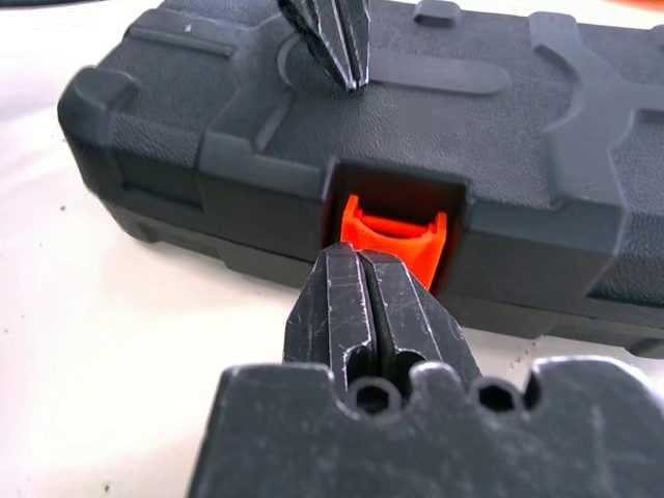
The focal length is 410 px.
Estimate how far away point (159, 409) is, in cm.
13.4
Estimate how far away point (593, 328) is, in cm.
13.1
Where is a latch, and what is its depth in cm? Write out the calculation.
Location: (394, 223)
Edge pixels: (341, 220), (442, 253)
Size in pixels = sqrt((442 - 341)^2 + (253 - 220)^2) = 106 px
True size: about 3.0 cm
Depth = focal length * true size / size in pixels = 410 * 3.0 / 106 = 11.6 cm
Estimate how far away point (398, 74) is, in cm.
14.5
